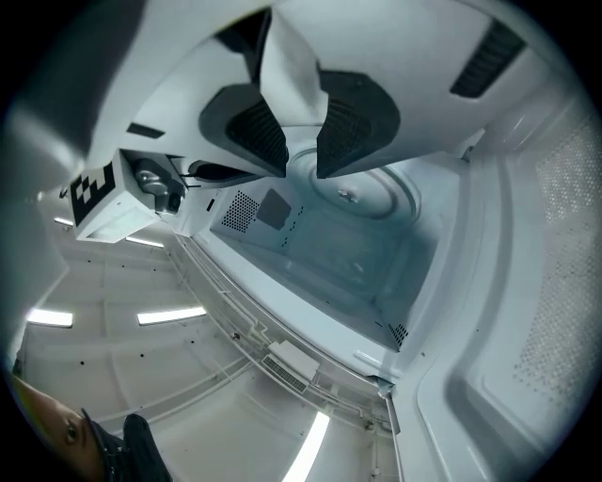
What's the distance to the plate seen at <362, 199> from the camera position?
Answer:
Roughly 260 mm
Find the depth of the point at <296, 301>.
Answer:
Roughly 124 mm
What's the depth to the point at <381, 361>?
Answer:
Roughly 86 mm
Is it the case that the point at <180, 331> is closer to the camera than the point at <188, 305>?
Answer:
Yes
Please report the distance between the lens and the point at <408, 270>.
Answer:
Roughly 220 mm
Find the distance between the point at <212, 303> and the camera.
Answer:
Roughly 3274 mm
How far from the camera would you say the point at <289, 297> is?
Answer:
Roughly 127 mm
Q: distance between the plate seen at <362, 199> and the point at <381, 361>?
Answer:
Roughly 258 mm
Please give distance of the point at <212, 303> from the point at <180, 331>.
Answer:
Roughly 1098 mm
